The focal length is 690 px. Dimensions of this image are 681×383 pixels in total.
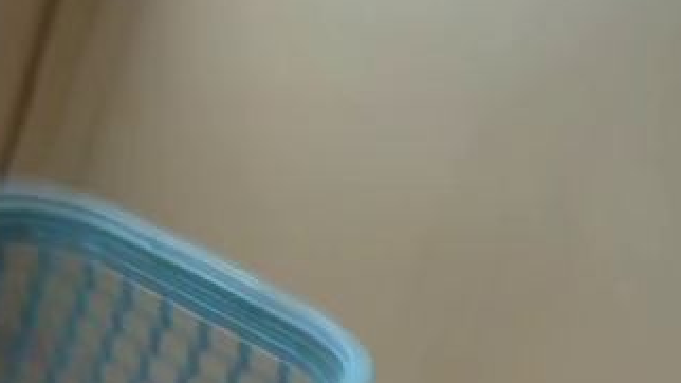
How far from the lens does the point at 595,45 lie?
26.46 inches

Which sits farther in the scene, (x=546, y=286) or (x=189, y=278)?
(x=546, y=286)

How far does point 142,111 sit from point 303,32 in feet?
0.706

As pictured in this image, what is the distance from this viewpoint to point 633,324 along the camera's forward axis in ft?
2.205

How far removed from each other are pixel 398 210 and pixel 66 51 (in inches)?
16.07

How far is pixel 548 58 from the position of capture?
686mm

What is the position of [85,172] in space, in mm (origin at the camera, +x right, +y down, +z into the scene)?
(-307, -22, 849)

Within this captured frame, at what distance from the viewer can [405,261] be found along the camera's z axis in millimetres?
740

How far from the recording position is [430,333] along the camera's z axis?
73.5 cm

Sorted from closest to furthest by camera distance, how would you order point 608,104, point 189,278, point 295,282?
point 189,278, point 608,104, point 295,282

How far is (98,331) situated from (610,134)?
0.503m

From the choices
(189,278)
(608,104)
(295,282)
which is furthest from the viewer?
(295,282)

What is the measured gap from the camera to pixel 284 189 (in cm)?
77.6

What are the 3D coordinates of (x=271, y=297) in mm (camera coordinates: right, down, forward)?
(-51, 79, 514)

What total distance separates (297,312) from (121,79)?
447 mm

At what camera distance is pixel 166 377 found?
526 millimetres

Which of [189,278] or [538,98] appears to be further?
[538,98]

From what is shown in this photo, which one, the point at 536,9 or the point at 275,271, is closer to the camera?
the point at 536,9

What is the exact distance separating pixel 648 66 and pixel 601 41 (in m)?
0.051

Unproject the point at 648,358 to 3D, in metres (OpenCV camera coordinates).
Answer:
(0.312, 0.169, 0.669)

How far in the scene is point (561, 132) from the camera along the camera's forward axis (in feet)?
2.247

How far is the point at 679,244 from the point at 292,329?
0.403m

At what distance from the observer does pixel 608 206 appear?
0.675 metres
